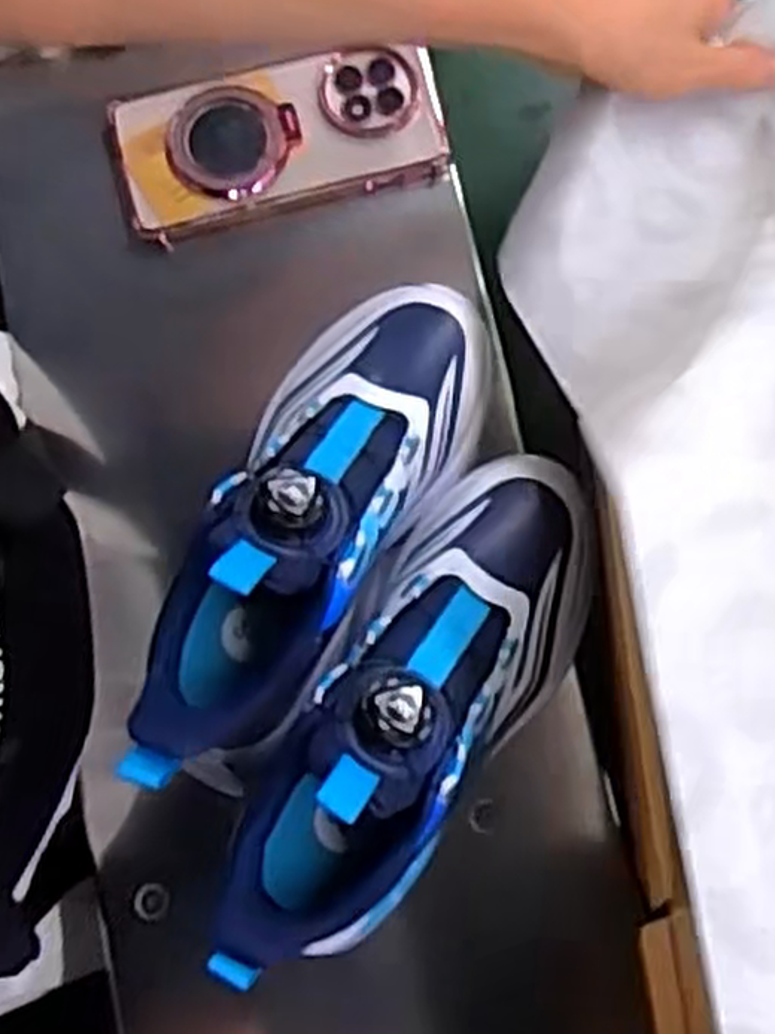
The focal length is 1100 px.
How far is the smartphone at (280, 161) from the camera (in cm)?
56.2
